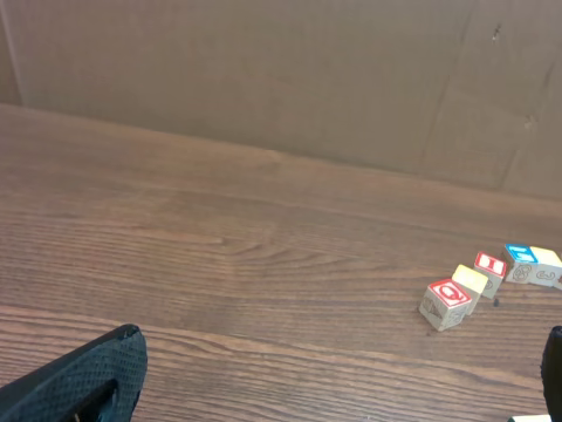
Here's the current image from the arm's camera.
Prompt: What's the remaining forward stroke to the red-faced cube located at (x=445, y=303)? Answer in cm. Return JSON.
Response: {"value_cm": 18.5}

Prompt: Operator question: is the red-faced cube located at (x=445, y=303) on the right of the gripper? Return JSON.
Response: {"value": true}

